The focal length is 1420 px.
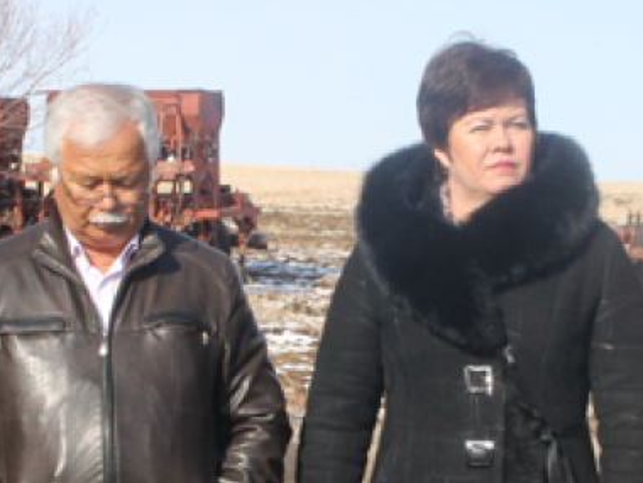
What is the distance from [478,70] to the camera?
2826 mm

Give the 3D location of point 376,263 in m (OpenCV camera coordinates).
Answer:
(0.11, 0.04, 2.86)

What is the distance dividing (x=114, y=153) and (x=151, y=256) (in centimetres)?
21

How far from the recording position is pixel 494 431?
2743 millimetres

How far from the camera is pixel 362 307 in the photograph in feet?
9.49

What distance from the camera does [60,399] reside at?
2.67 metres

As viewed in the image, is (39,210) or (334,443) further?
(39,210)

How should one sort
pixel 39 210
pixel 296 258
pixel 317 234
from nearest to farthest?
pixel 39 210 < pixel 296 258 < pixel 317 234

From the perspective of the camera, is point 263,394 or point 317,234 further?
point 317,234

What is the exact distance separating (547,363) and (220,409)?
26.3 inches

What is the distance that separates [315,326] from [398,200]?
13889 mm

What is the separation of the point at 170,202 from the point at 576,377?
18261 millimetres

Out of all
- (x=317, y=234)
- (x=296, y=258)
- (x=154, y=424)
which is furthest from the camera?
(x=317, y=234)

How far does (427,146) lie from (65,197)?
29.8 inches

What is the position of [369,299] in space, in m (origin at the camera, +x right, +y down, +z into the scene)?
(0.10, 0.12, 2.89)

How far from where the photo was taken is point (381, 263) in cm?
285

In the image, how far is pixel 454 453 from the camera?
9.06 feet

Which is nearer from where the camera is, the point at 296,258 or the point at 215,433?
the point at 215,433

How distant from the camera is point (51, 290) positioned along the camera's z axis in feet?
9.01

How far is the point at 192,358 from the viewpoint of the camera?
2751 mm

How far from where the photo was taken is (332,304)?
299 cm

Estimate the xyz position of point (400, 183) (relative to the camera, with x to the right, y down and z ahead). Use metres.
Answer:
(0.16, -0.12, 2.97)

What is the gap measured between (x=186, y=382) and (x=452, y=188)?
0.69m
